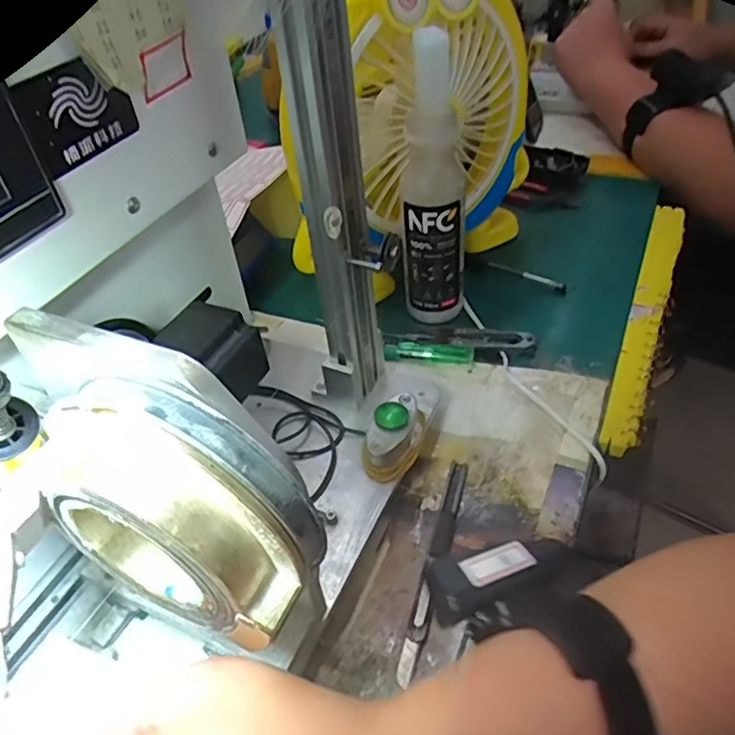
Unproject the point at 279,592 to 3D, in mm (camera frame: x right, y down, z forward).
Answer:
(-33, 84, 219)

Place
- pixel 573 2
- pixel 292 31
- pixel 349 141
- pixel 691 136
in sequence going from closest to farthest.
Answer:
1. pixel 292 31
2. pixel 349 141
3. pixel 691 136
4. pixel 573 2

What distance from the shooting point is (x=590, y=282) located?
580 millimetres

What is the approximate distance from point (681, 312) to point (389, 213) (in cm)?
72.4

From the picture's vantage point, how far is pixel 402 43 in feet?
1.407

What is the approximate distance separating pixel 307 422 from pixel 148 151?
209 mm

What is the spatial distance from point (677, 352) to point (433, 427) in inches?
34.15

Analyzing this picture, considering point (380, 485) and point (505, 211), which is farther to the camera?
point (505, 211)

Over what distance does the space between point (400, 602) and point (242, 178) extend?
1.337ft

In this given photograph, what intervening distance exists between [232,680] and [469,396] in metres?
0.289

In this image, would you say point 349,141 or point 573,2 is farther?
point 573,2

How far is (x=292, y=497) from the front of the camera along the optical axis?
8.30 inches

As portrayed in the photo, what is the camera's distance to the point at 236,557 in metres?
0.202

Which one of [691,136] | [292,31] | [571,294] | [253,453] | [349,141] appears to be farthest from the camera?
[691,136]

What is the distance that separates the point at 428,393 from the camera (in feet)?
1.477

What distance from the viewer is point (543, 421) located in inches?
16.79

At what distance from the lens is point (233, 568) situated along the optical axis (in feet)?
0.658

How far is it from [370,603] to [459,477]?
0.104 meters

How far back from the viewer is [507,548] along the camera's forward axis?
0.978 ft

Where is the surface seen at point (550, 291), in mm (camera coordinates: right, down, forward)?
(176, -73, 565)

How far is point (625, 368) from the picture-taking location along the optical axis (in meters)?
0.454

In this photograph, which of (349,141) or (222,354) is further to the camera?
(222,354)

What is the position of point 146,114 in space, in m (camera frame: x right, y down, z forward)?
(-0.112, -0.129, 0.298)
